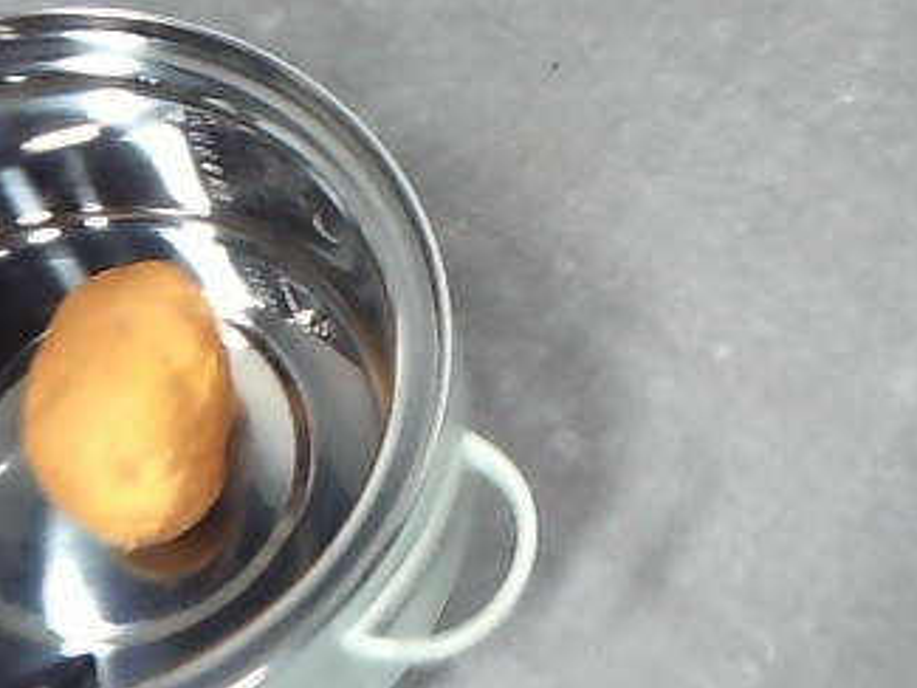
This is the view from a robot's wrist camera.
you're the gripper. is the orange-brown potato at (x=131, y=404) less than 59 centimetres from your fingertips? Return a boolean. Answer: true
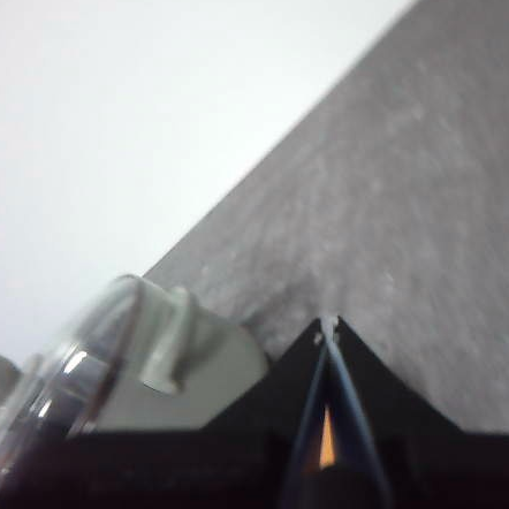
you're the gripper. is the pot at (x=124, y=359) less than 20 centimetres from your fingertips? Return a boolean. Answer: false
